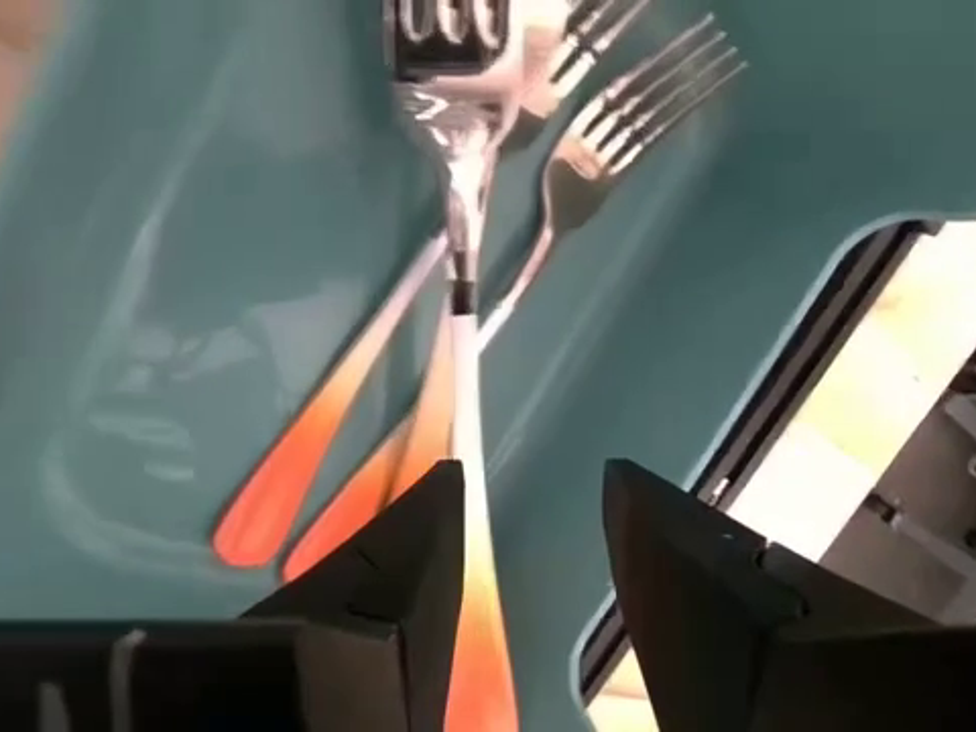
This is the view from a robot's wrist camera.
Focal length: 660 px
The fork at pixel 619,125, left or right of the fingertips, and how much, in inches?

right: 0.9 inches

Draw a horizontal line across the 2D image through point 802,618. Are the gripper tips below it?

no

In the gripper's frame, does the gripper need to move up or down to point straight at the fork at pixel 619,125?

up

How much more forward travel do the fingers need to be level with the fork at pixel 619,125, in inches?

3.1 inches

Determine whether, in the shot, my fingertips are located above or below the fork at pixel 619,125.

below

